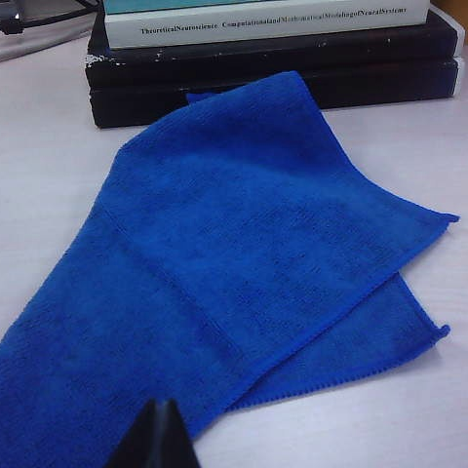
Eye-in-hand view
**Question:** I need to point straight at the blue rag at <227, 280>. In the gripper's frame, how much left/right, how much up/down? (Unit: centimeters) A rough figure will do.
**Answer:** Shift 2 cm to the right and 6 cm down.

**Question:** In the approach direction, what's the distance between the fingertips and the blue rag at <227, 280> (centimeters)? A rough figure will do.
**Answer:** Roughly 13 cm.

